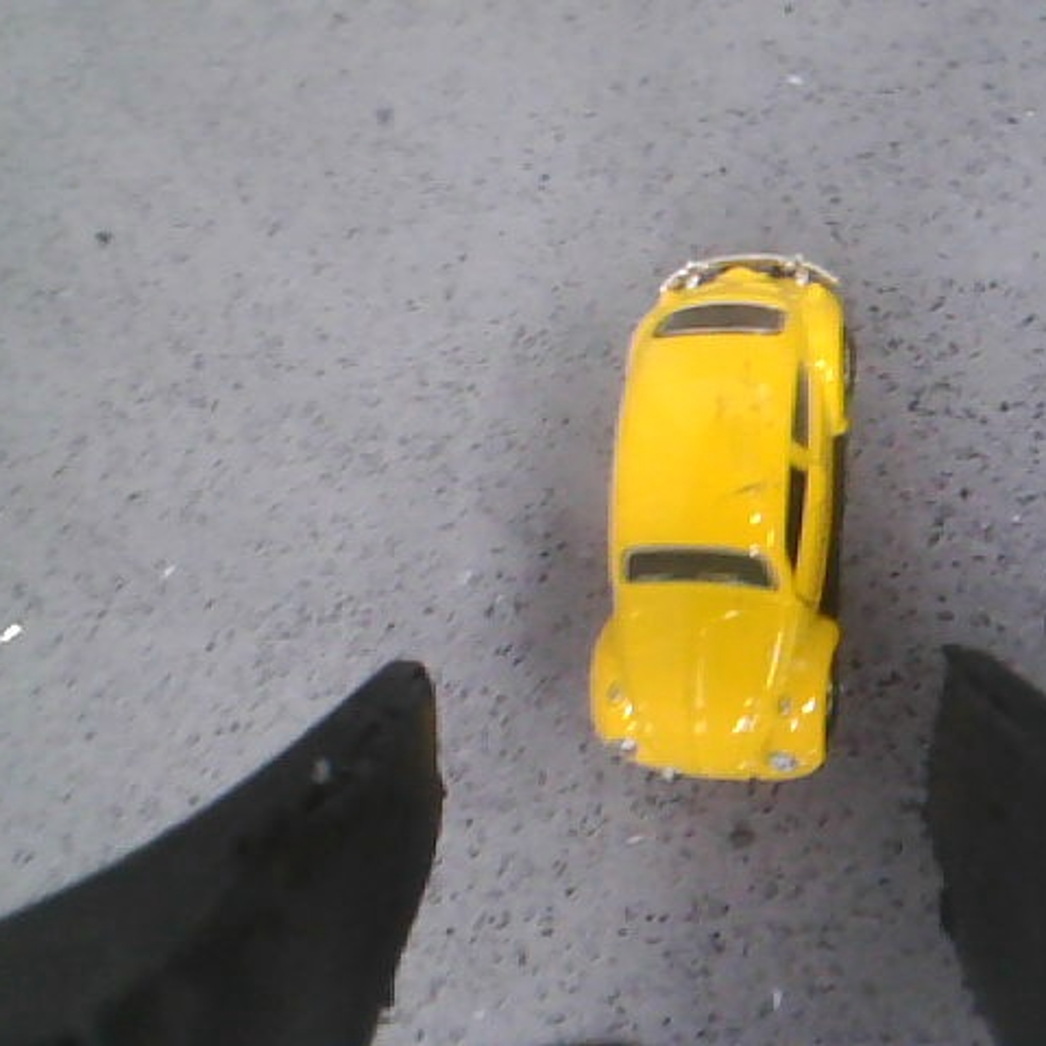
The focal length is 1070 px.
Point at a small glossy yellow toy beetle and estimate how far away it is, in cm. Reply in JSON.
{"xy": [720, 637], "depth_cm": 19.9}
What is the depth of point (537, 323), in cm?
25.8
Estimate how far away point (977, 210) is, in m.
0.24
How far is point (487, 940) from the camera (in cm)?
22.2
